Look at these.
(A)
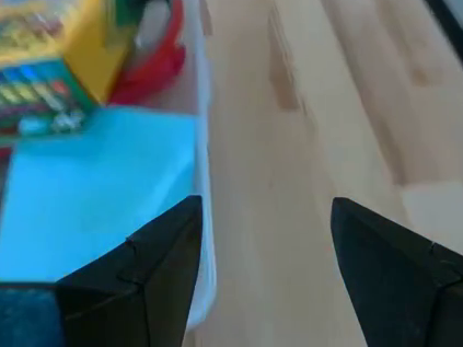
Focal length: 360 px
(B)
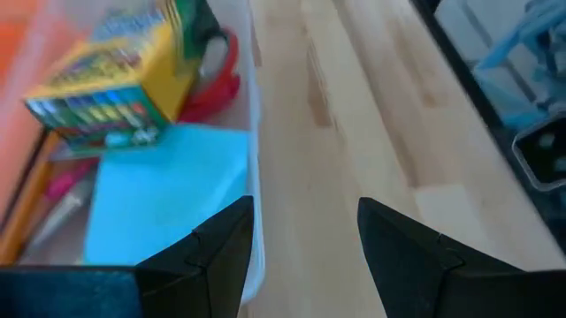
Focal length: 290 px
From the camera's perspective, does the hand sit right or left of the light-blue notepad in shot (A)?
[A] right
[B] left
A
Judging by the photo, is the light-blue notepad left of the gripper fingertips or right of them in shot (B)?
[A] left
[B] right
A
